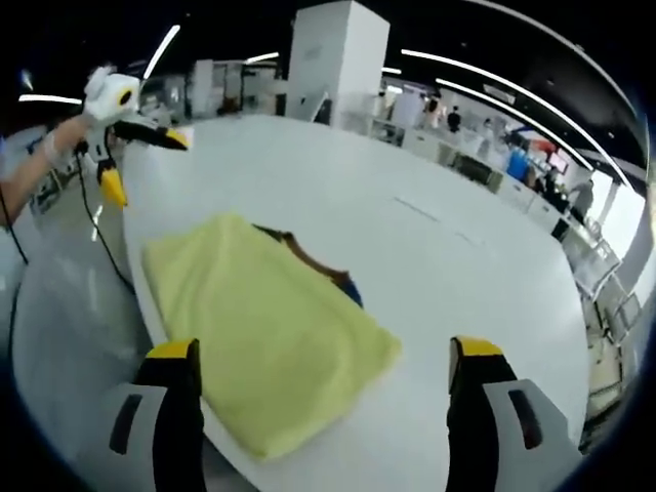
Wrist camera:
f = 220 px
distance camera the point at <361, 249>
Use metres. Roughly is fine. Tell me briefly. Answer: The point at <361, 249> sits 0.36 m from the camera.
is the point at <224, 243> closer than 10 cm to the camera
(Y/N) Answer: N
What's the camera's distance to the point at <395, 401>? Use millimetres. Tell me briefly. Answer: Measured from the camera, the point at <395, 401> is 175 mm away.
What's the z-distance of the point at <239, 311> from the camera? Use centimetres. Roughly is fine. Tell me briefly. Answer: Relative to the camera, the point at <239, 311> sits at a depth of 24 cm.
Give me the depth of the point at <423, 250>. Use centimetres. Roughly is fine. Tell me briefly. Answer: The depth of the point at <423, 250> is 38 cm.
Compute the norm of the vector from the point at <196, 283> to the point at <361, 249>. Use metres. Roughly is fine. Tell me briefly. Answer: A string stretched from the point at <196, 283> to the point at <361, 249> would measure 0.26 m.
